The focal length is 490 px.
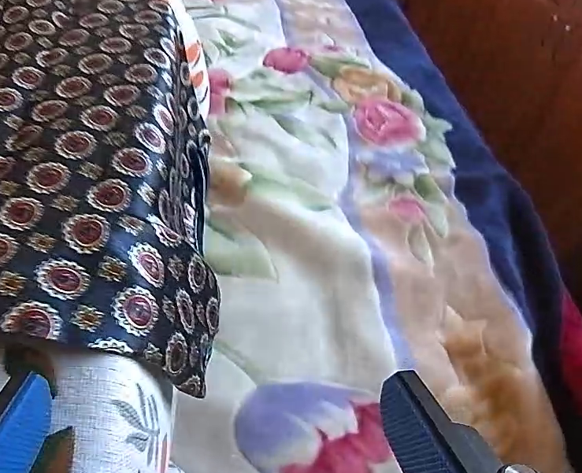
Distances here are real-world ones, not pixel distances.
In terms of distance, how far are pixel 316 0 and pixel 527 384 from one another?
0.85 metres

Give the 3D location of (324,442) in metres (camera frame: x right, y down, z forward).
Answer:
(0.029, 0.157, 0.353)

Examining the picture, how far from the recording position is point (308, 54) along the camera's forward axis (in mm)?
773

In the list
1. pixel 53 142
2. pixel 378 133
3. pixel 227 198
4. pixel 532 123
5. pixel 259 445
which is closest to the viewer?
pixel 53 142

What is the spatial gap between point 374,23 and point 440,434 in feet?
3.14

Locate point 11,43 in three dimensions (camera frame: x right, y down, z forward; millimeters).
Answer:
(-162, -117, 241)

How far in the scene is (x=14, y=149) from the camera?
18.8cm

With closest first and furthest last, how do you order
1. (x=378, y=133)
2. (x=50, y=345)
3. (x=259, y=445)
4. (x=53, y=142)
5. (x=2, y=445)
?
1. (x=2, y=445)
2. (x=50, y=345)
3. (x=53, y=142)
4. (x=259, y=445)
5. (x=378, y=133)

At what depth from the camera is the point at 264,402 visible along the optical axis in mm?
368

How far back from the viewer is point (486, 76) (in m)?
1.25

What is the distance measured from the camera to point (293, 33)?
32.52 inches

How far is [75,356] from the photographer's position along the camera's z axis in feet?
0.47

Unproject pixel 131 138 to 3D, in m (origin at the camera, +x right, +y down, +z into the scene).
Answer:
(-0.071, -0.045, 0.210)

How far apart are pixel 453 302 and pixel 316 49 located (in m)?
0.51

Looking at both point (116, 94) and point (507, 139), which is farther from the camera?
point (507, 139)

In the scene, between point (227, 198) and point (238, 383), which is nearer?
point (238, 383)

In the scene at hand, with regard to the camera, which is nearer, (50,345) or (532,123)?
(50,345)

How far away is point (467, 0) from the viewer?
1303mm

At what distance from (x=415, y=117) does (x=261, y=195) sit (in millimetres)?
301

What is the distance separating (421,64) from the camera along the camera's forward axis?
32.45 inches

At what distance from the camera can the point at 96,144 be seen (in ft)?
0.66

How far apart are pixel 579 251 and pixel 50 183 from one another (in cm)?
108.5

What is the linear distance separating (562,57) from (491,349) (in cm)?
86.0
